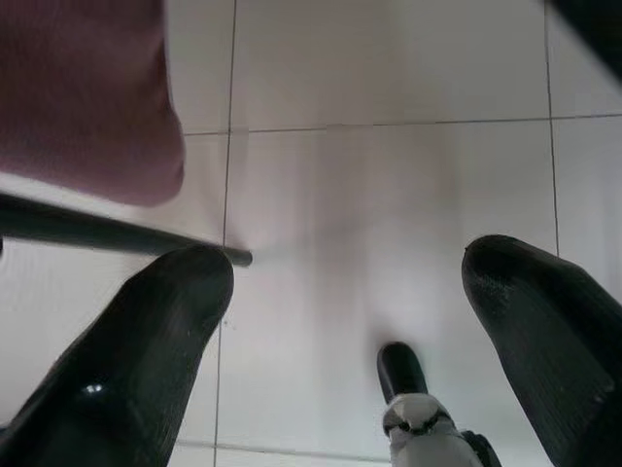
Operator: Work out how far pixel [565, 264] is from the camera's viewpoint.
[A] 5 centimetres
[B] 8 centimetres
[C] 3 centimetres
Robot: [B] 8 centimetres
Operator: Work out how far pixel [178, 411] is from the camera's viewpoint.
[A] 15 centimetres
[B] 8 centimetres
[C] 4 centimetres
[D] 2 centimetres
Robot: [B] 8 centimetres
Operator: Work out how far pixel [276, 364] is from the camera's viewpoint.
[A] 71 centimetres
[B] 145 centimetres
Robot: [A] 71 centimetres
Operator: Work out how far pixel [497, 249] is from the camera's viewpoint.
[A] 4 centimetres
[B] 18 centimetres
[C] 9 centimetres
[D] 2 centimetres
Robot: [C] 9 centimetres
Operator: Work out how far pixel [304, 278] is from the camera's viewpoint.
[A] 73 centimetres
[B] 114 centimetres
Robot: [A] 73 centimetres
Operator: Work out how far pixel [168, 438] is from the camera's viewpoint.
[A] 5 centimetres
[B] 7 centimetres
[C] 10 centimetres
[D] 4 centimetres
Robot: [B] 7 centimetres
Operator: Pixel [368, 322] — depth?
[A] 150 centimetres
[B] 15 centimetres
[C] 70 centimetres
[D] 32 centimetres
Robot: [C] 70 centimetres
